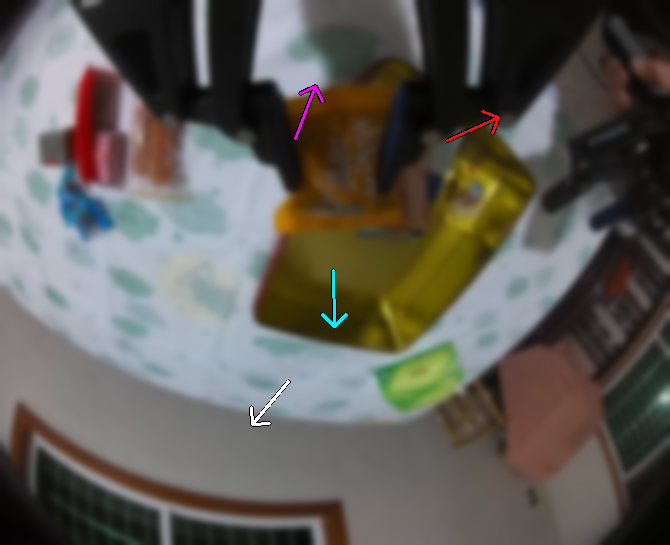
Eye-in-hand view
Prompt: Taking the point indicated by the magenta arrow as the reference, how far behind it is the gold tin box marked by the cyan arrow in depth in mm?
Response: 105 mm.

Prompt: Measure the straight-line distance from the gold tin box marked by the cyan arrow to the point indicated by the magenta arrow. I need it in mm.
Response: 224 mm.

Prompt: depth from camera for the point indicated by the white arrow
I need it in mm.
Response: 912 mm.

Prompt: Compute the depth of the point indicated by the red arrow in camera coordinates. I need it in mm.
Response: 61 mm.

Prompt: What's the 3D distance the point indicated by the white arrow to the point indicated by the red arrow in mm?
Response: 1243 mm.

